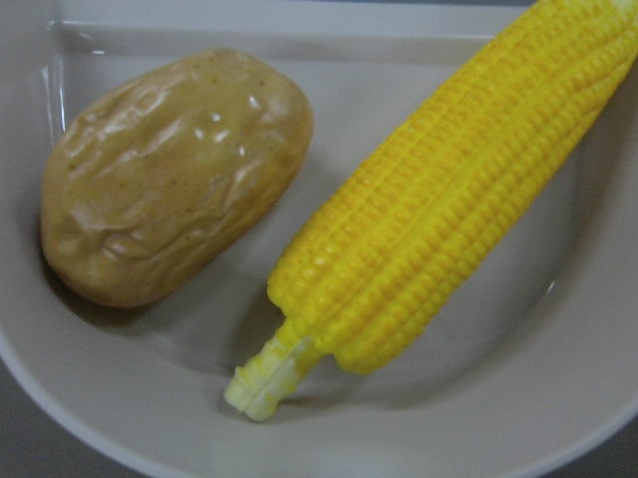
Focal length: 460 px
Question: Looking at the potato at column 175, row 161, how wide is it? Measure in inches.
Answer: 2.3 in

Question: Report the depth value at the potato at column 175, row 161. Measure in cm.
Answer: 13.4 cm

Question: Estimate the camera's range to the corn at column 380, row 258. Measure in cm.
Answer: 13.1 cm

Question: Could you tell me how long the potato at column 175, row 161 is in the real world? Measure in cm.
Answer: 9.1 cm

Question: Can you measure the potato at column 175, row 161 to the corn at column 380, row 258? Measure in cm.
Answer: 6.5 cm

